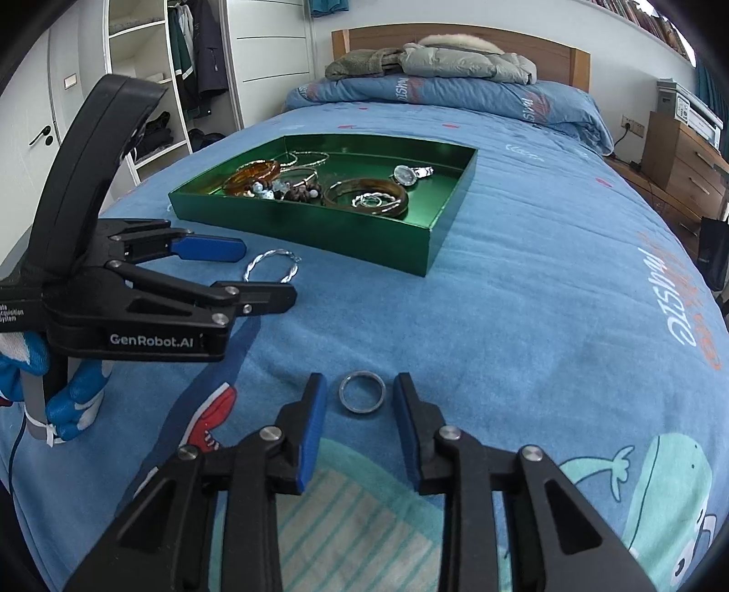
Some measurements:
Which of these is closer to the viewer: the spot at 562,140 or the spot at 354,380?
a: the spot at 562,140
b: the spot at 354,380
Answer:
b
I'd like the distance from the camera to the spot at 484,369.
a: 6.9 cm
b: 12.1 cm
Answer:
b
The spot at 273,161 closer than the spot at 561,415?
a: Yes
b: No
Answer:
b
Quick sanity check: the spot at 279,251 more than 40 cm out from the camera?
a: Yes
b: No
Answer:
b
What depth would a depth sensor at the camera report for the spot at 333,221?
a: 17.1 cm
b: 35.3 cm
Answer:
a
